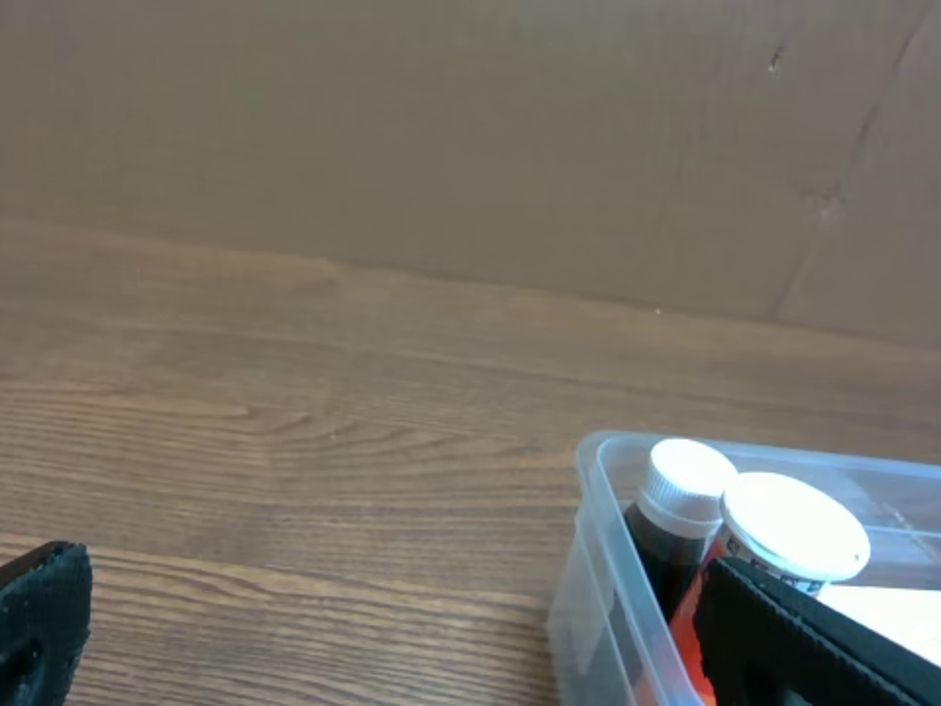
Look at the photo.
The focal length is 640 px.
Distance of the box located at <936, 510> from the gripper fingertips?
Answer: about 11.5 in
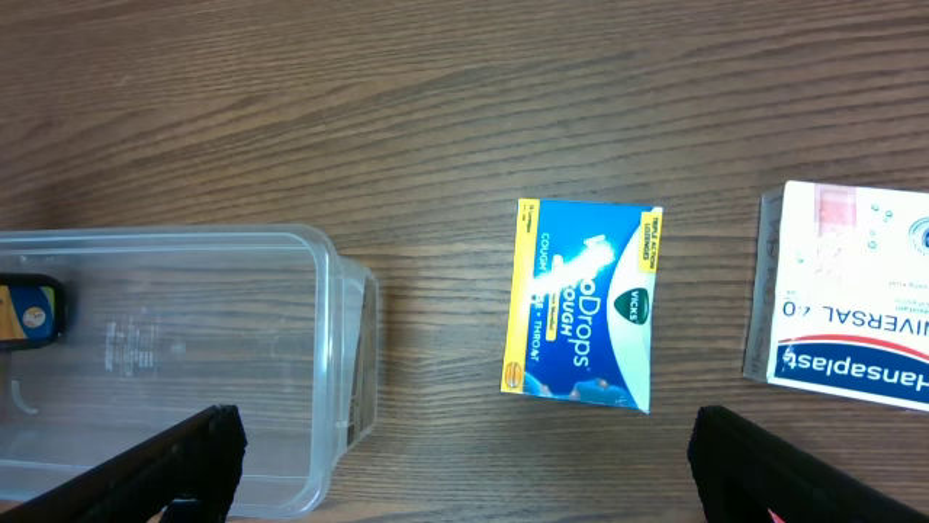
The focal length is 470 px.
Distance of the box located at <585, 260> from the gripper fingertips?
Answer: about 7.4 in
